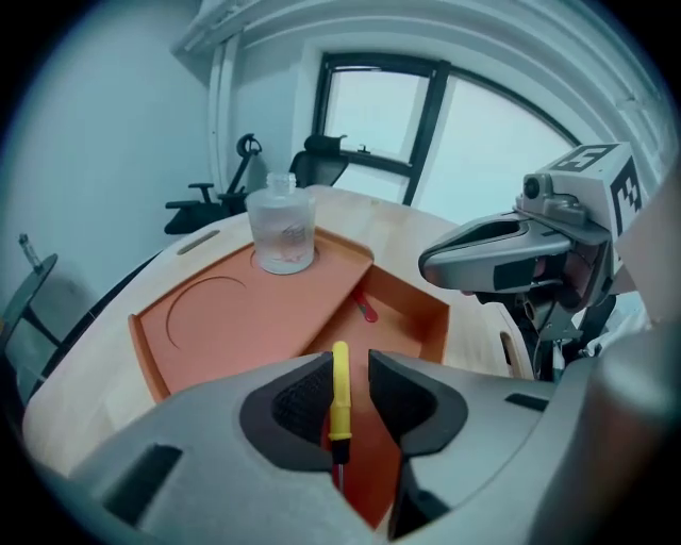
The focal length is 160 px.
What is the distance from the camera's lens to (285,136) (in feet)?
3.149

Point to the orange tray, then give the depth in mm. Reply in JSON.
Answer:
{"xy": [246, 320], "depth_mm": 115}

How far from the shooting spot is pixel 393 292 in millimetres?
217

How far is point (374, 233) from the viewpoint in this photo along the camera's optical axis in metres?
0.436

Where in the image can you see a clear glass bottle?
(282, 237)

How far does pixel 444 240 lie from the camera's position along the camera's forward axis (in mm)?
126

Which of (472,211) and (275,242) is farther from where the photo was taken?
(472,211)

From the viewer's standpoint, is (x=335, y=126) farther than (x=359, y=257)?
Yes

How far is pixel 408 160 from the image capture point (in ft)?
3.432

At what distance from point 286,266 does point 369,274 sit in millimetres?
117

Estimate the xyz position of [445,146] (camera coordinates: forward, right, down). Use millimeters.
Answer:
(893, 735, -932)

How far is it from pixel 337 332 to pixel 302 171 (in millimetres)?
1143

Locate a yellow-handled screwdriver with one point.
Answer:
[338,389]

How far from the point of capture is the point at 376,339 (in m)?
0.192

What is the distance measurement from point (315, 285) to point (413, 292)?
126 mm

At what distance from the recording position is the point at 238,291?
0.134m

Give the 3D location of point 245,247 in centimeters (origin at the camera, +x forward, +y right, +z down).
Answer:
(17.7, -12.3, -3.1)

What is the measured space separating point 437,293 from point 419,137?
47.61 inches

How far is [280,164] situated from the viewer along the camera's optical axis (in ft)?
3.616

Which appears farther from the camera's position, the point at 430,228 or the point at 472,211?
the point at 472,211
